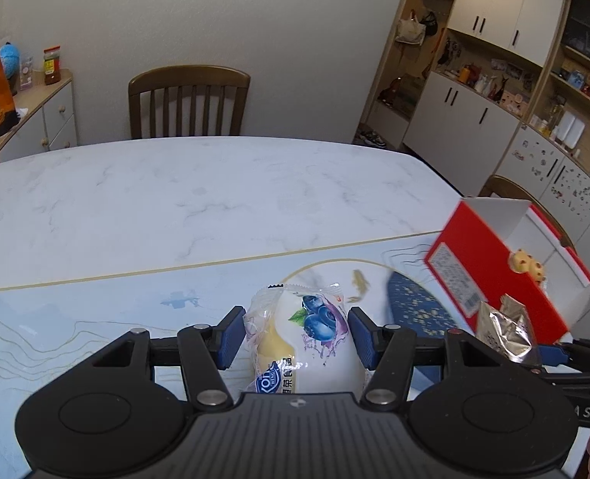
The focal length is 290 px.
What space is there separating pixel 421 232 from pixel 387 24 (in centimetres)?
112.8

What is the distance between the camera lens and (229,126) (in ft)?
3.54

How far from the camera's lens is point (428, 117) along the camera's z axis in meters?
2.23

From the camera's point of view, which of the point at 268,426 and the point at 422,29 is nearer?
the point at 268,426

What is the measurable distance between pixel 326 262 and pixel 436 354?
24.8 centimetres

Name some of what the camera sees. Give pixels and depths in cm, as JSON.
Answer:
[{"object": "marble table", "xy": [184, 202], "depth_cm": 35.6}, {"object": "red box", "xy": [492, 271], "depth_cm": 27.4}]

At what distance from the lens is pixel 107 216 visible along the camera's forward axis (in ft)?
1.00

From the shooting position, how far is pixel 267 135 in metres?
1.22

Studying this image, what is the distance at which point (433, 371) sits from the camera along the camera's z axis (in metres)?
0.25

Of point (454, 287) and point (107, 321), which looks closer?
point (107, 321)

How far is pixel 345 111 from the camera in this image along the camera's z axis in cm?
127.4

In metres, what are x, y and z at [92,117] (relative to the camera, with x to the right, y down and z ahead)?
(-0.783, -0.473, 0.837)

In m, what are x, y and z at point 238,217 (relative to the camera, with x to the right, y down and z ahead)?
(-0.071, -0.028, 0.358)

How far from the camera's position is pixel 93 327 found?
0.21 metres

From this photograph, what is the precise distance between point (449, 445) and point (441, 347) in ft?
0.18

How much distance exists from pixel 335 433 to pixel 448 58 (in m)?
2.97

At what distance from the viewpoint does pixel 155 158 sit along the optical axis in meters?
0.42

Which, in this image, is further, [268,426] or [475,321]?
[475,321]
